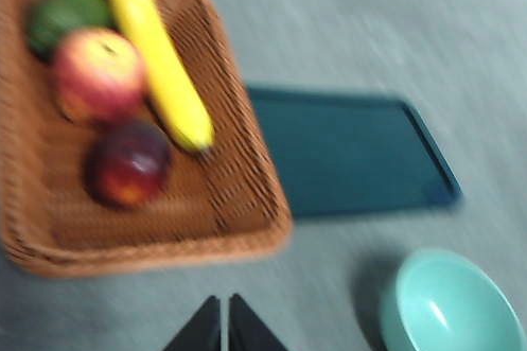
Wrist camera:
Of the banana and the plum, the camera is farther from the banana.
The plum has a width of 0.06 m.
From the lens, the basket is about 0.27 m away.
